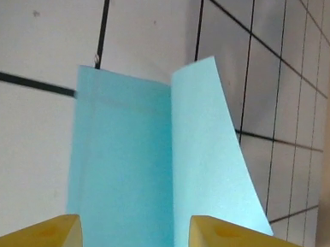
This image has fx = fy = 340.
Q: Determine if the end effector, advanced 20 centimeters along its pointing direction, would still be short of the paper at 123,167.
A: no
